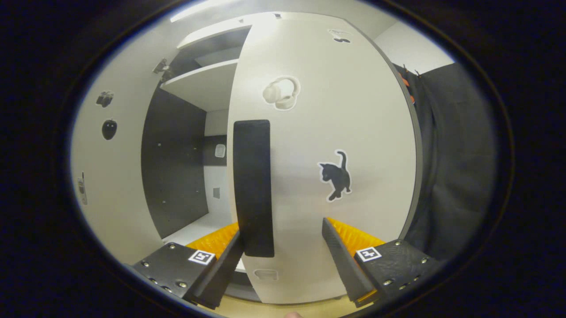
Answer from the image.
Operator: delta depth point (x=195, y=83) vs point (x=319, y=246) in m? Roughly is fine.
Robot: 0.09 metres
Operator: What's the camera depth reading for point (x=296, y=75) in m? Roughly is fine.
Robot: 0.15 metres
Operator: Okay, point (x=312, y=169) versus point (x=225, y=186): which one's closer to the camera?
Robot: Point (x=312, y=169)
